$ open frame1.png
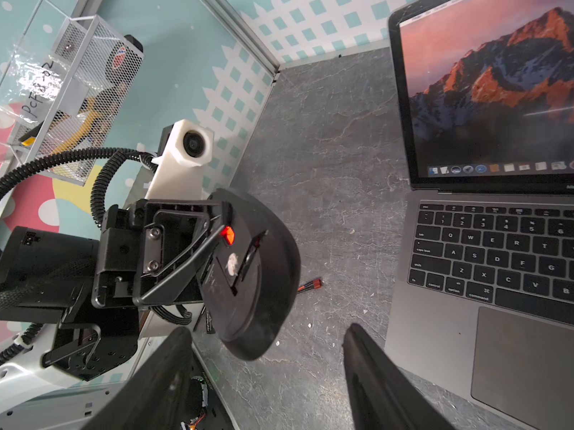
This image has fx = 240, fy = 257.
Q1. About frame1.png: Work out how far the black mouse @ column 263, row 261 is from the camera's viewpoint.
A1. 10.2 centimeters

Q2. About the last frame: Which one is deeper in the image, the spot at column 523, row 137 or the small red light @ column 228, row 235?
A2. the spot at column 523, row 137

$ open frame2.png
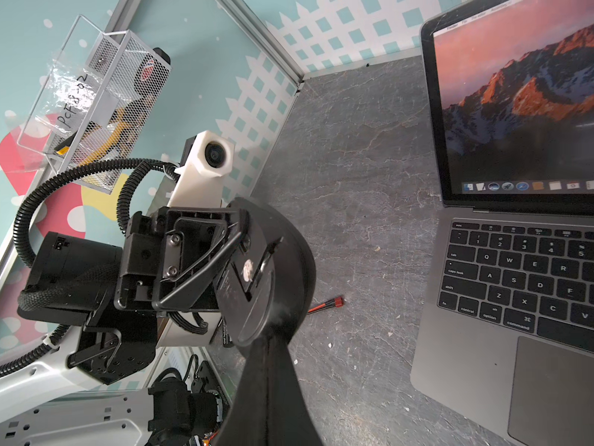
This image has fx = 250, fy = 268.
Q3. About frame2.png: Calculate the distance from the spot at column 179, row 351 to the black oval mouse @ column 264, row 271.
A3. 68.4 centimeters

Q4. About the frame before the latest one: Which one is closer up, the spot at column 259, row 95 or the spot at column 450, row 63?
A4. the spot at column 450, row 63

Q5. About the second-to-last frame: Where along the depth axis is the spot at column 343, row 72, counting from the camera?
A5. 52.8 centimeters

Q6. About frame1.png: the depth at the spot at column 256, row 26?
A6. 63.2 centimeters

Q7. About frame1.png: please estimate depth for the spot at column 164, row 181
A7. 19.8 centimeters

